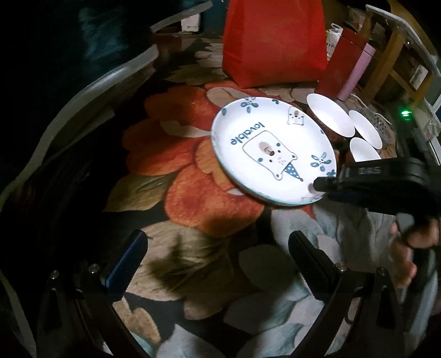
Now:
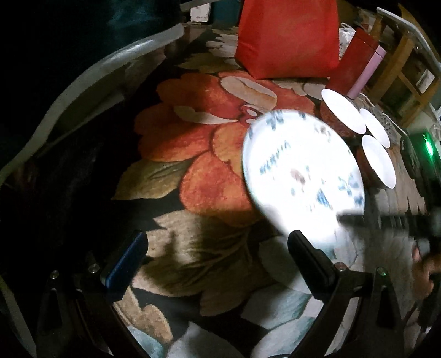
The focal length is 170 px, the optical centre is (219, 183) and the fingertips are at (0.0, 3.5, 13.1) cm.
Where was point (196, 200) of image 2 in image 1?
[180, 211]
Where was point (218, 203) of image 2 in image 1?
[199, 214]
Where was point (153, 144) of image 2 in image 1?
[140, 159]
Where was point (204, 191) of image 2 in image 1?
[187, 203]
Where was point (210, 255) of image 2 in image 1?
[192, 263]
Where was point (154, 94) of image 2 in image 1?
[142, 109]
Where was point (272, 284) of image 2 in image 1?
[254, 291]
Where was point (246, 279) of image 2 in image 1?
[227, 286]
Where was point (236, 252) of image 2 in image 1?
[216, 260]
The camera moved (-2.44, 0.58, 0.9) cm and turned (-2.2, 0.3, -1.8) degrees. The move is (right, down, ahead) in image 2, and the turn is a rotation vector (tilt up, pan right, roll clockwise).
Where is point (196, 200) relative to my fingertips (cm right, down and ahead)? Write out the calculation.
Match in image 1: (180, 211)
Lens distortion: too large to triangulate
Depth: about 19.1 cm
Right of the camera = (x - centre x) * depth / focal length = (196 - 219) * 19.1 / 170 = -2.6 cm
Down from the camera = (y - centre y) * depth / focal length = (200 - 183) * 19.1 / 170 = 1.9 cm
From the fingertips = (right, down, depth) - fingertips = (-2.6, 1.9, 19.1) - (0.0, 3.5, 13.1) = (-2.6, -1.6, 6.0) cm
Between the fingers? no
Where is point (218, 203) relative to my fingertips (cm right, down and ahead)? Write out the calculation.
Match in image 1: (199, 214)
Lens distortion: small
Without the rotation = (199, 214) rotated by (2.2, -0.3, 1.8) degrees = (197, 207)
Parallax in x = 197 - 218 = -21 px
Pixels from centre = 197 - 219 = -22 px
Depth = (focal length * move right - pixels from centre * move ahead) / parallax = (170 * (-2.44) - (-22) * 0.9) / (-21) = (-414.8 - (-19.8)) / (-21) = -395 / (-21) = 18.8 cm
Right of the camera = (x - centre x) * depth / focal length = (218 - 219) * 18.8 / 170 = -0.1 cm
Down from the camera = (y - centre y) * depth / focal length = (203 - 183) * 18.8 / 170 = 2.2 cm
From the fingertips = (right, down, depth) - fingertips = (-0.1, 2.2, 18.8) - (0.0, 3.5, 13.1) = (-0.1, -1.3, 5.7) cm
Between the fingers? no
